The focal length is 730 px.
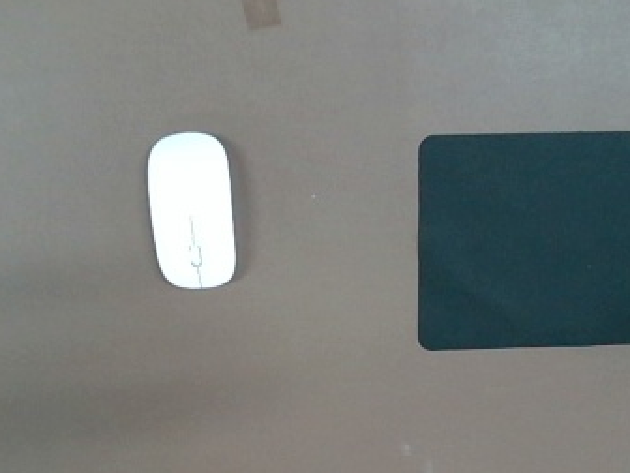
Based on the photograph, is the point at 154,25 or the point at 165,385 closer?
the point at 154,25

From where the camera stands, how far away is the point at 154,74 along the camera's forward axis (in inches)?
20.66

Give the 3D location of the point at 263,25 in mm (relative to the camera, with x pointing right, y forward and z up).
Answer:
(-36, 521, 146)

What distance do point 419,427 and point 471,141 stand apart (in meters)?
0.22

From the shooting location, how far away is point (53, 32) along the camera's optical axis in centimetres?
52.0

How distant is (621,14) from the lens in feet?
1.71

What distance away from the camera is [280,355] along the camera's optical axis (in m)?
0.56

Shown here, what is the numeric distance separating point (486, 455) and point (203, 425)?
22.8cm

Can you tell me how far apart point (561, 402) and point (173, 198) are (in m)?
0.34

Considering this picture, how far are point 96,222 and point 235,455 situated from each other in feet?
0.69

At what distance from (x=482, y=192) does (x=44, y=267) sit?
0.33 m

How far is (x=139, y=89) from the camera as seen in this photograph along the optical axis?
526mm

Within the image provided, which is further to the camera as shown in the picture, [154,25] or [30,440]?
[30,440]

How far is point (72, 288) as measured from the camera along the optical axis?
1.795 feet

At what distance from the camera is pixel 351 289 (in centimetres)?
55.0

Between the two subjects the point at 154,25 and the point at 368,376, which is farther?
the point at 368,376

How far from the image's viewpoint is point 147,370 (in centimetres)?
55.8

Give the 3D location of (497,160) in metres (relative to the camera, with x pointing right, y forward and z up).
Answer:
(0.133, 0.536, 0.054)

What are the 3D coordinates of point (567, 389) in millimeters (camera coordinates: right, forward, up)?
(199, 564, -121)

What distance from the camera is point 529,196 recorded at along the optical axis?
54.1cm
